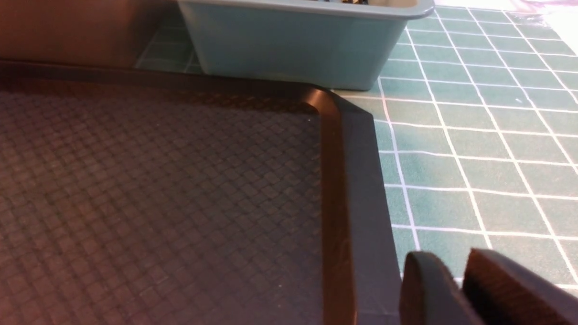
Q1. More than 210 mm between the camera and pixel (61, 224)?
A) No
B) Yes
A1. B

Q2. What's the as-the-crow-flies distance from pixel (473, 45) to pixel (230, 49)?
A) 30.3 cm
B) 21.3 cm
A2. A

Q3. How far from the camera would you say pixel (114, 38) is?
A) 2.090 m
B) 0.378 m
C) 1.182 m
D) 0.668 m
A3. B

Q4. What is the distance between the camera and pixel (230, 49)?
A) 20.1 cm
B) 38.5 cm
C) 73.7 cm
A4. B

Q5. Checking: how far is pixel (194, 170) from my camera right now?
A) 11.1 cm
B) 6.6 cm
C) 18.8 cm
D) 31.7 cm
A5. D

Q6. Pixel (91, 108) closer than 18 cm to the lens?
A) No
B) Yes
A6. A

